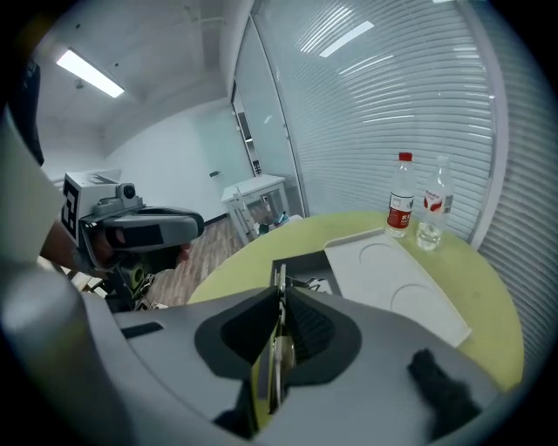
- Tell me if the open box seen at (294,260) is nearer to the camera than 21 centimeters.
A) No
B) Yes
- A
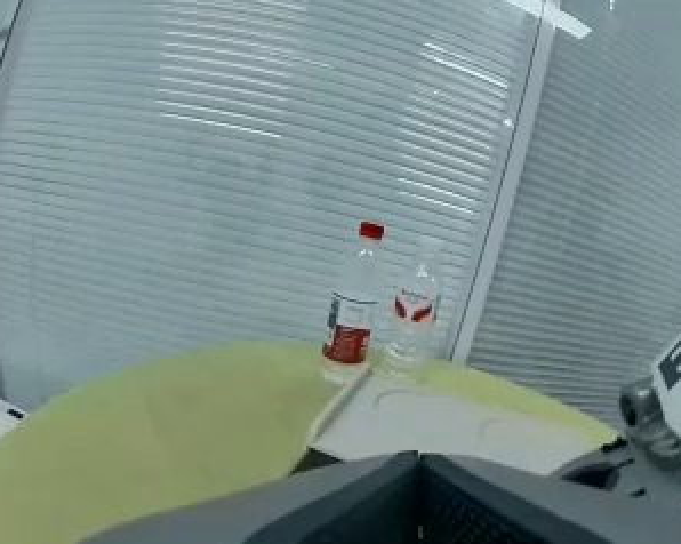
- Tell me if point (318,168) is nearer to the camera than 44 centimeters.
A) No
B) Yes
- A
